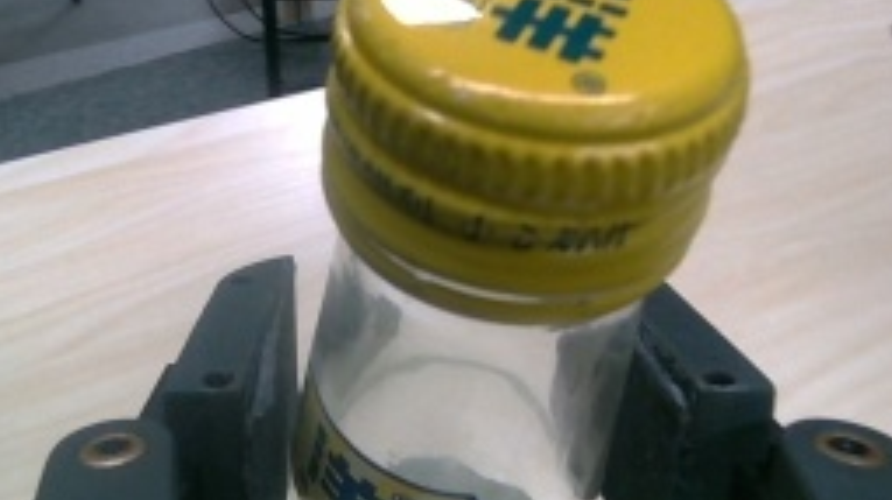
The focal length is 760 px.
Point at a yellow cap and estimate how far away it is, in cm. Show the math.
Location: (540, 75)
Endpoints: (331, 94), (730, 144)
Size in the image = sqrt((730 - 331)^2 + (144 - 94)^2) = 402 px
Physical size ≈ 3.0 cm
Distance from the camera = focal length * physical size / size in the image = 760 * 3.0 / 402 = 5.7 cm
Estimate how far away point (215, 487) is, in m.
0.076
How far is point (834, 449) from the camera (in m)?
0.068
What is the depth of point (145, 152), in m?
0.352
